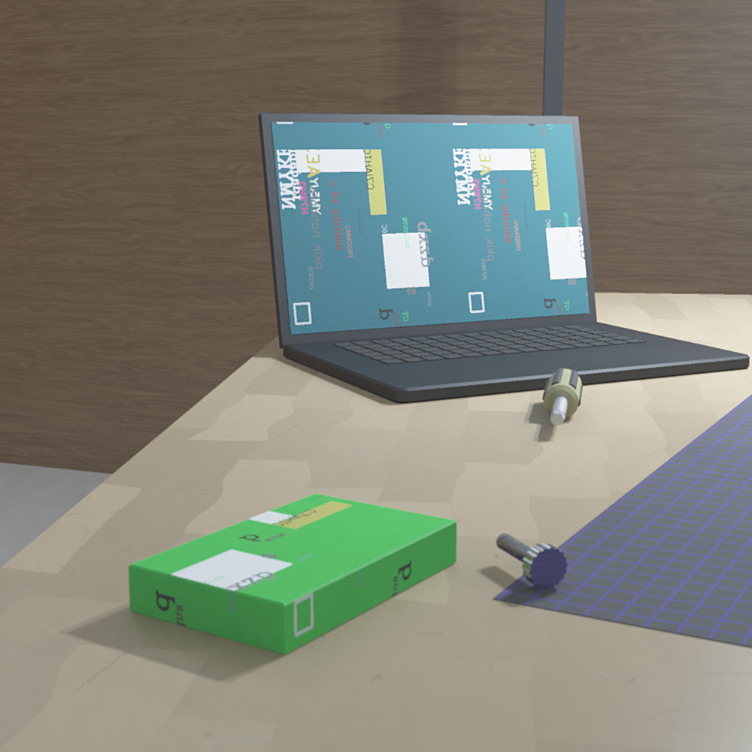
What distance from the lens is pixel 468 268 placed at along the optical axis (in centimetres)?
122.5

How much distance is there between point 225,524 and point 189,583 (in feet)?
0.47

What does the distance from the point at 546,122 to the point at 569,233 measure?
114 millimetres

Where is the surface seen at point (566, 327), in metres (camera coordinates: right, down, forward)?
(0.186, -0.047, 1.239)

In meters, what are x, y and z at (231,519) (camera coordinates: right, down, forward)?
(-0.075, 0.075, 0.660)

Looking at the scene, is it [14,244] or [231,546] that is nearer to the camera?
[231,546]

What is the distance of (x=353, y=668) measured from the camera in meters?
0.47

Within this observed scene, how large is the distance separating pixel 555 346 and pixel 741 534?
1.652ft

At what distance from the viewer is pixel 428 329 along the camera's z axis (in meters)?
1.20

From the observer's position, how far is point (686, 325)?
1.34 m

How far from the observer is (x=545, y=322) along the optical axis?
4.136 feet

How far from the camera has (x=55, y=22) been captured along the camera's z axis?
11.806ft

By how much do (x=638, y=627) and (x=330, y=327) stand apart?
2.220ft

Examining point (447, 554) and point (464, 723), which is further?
point (447, 554)

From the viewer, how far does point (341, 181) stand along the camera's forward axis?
1.17 m

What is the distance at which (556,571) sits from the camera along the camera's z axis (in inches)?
21.94

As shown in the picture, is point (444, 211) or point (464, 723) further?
point (444, 211)
